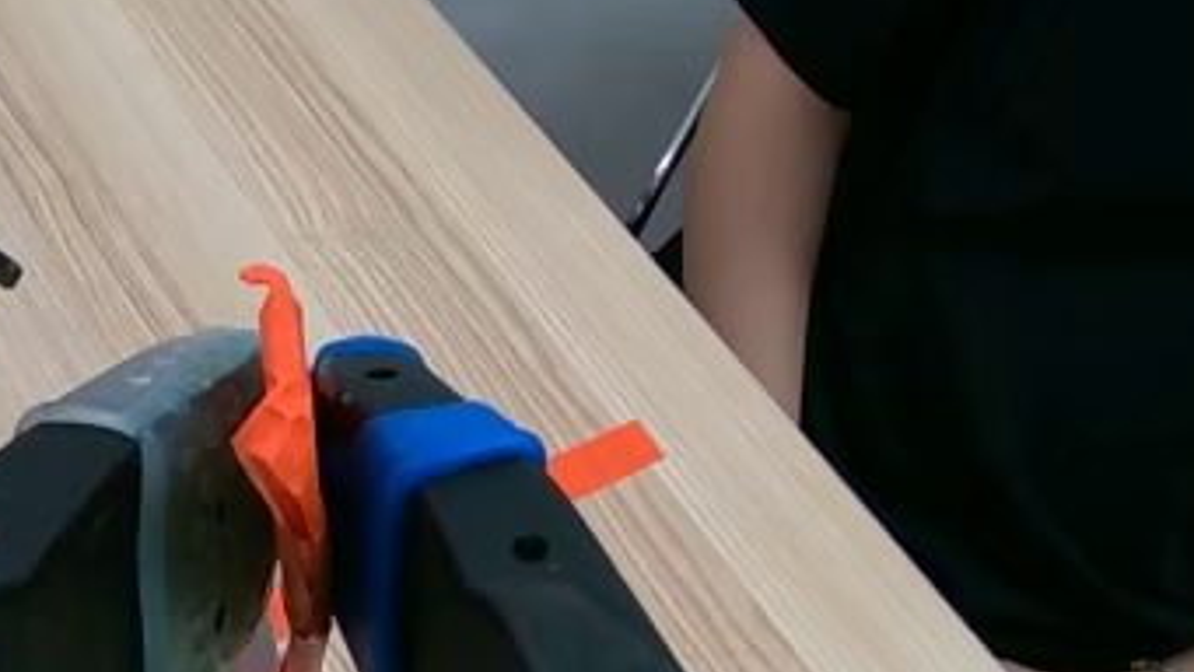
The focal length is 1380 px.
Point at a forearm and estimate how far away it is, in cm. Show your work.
Position in the image: (765, 162)
Endpoints: (687, 207), (822, 228)
Size in the image = √((822 - 687)² + (228 - 207)²) = 137 px
True size ≈ 7.4 cm
Depth = focal length · true size / size in the image = 1380 · 7.4 / 137 = 74.5 cm
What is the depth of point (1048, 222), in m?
0.65
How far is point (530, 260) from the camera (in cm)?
59.1
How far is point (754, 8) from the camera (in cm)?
74.0
